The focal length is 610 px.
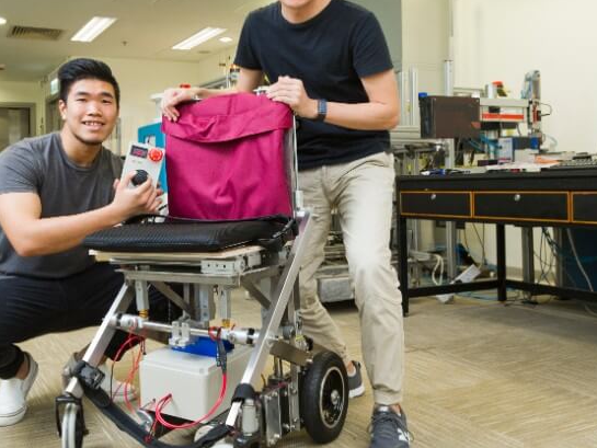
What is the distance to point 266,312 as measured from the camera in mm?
1485

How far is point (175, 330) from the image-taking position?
150 cm

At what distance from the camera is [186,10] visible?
672 cm

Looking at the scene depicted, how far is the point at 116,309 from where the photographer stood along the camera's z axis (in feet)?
5.19

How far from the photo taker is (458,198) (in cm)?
318

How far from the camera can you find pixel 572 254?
4.10 metres

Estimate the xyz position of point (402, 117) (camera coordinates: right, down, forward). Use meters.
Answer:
(0.79, -0.83, 4.84)

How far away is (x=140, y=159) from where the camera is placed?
5.04 ft

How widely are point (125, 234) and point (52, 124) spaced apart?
9.70 m

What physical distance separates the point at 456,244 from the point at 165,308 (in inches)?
119

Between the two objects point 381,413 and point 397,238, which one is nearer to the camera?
point 381,413

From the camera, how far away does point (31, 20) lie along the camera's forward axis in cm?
679

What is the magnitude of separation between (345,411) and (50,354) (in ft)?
4.82

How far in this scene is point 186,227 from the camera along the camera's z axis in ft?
4.54

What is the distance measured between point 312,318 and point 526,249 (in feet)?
8.55

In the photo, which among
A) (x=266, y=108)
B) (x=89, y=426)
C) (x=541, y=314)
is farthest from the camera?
(x=541, y=314)

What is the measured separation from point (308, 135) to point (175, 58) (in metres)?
8.25

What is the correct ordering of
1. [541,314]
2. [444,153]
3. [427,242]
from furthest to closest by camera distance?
1. [427,242]
2. [444,153]
3. [541,314]

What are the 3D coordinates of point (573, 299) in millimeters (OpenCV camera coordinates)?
(1474, 398, 3585)

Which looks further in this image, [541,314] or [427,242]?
[427,242]

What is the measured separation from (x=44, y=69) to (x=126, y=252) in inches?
385

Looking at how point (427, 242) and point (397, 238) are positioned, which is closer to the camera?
point (397, 238)

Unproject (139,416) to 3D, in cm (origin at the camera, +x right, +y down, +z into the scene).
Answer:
(-40, 48, 153)
